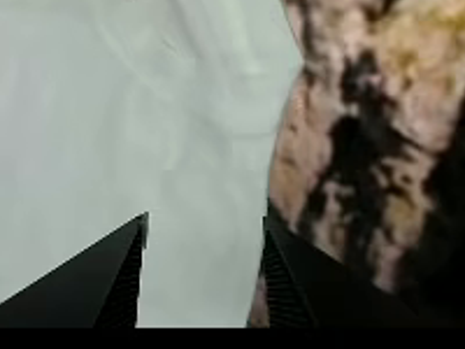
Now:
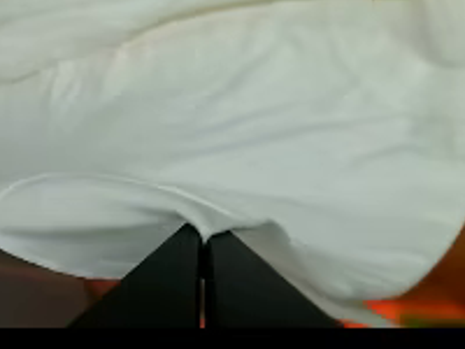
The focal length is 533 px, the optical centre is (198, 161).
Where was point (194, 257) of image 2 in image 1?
on the gripper
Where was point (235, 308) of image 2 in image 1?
on the gripper
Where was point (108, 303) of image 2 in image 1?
on the gripper
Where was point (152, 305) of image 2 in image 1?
on the gripper
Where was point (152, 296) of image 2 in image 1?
on the gripper
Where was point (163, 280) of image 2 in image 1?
on the gripper
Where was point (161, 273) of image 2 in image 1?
on the gripper
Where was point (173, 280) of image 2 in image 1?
on the gripper
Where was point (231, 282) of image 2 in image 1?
on the gripper
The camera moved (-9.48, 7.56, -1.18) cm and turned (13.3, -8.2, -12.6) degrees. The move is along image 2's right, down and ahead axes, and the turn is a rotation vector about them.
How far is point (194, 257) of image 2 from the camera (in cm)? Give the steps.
In image 1: it moves with the camera, so can't triangulate
Depth by eye ≈ 16.7 cm
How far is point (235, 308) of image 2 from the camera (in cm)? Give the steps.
In image 1: it moves with the camera, so can't triangulate
Depth by eye ≈ 13.0 cm
